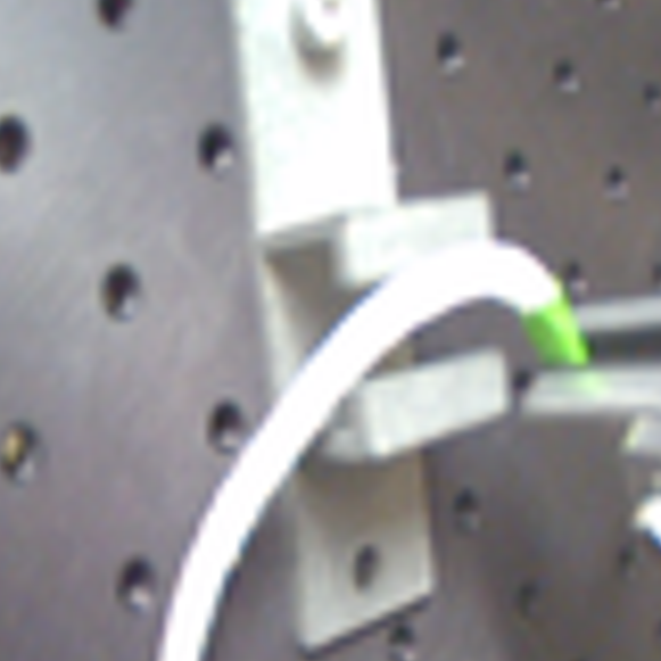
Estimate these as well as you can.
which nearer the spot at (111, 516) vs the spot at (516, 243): The spot at (111, 516)
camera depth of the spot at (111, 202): 13.5 cm
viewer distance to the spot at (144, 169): 13.8 cm
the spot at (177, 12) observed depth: 14.1 cm
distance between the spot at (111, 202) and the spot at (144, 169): 0.7 cm
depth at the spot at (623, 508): 20.3 cm
